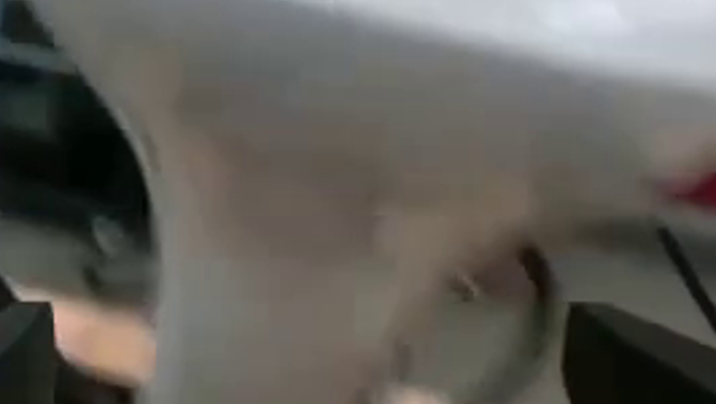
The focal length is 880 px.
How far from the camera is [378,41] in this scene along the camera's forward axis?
87 mm

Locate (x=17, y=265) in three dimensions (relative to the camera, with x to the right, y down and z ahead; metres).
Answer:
(-0.890, 0.166, 2.172)

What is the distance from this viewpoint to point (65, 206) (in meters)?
2.345

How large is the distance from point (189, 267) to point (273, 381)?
0.064 ft

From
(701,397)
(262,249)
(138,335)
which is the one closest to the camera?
(701,397)

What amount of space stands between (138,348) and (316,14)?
665 millimetres

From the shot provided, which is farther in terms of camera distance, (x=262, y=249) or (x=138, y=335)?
(x=138, y=335)

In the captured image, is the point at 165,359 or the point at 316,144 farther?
the point at 165,359

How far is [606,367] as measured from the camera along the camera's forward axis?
10.1 cm

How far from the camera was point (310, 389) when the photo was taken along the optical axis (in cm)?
12.0

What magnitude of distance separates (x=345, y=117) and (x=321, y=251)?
0.073 feet

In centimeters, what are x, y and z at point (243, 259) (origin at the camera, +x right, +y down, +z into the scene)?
(-1.5, 0.7, 11.1)

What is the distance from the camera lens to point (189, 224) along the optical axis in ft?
0.369

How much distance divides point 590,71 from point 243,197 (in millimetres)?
41

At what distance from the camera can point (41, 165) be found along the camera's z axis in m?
2.358

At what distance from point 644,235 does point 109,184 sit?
2015mm

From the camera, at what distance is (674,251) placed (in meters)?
3.232

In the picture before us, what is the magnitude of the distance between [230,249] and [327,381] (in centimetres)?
2.4

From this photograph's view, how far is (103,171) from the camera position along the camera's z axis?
7.824 ft

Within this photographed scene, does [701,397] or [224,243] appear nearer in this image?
[701,397]

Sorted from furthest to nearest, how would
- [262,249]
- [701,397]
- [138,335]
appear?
[138,335], [262,249], [701,397]

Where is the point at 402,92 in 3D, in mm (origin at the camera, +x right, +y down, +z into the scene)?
(4, -11, 90)

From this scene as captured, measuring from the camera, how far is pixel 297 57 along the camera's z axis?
0.089 metres
